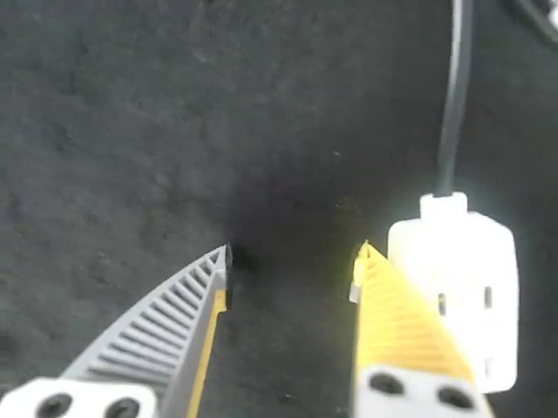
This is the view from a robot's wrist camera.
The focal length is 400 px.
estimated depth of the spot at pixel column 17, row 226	11.4 centimeters.
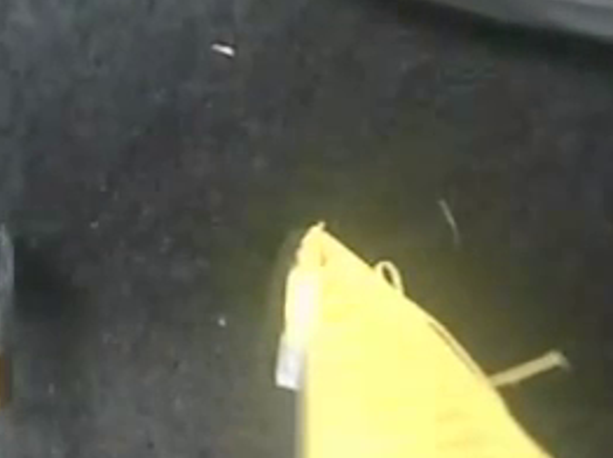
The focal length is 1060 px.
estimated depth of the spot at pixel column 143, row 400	14.2 centimeters.
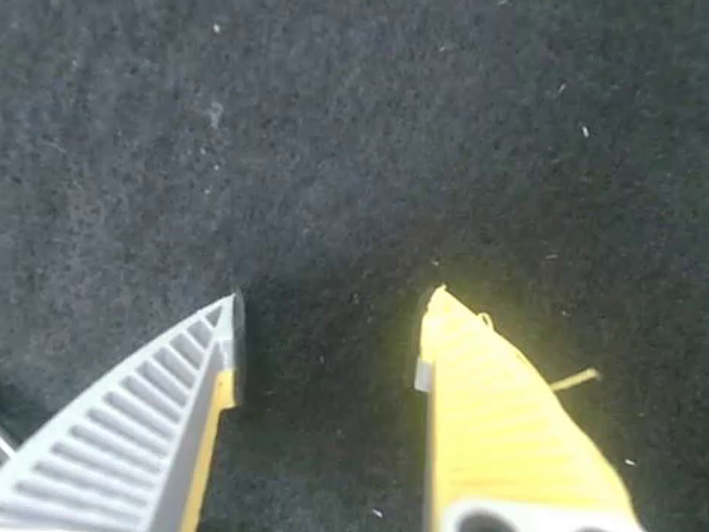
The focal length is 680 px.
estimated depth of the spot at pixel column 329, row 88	11.3 centimeters.
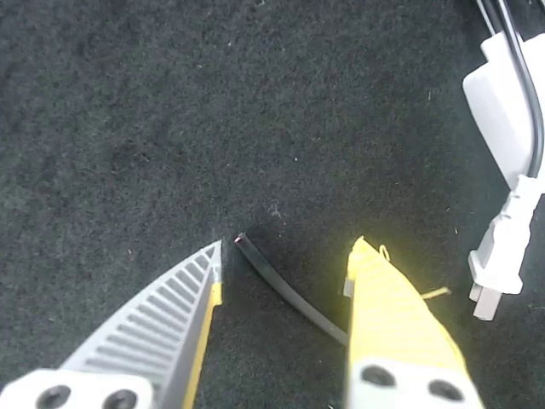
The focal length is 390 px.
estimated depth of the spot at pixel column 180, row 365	7.8 centimeters.
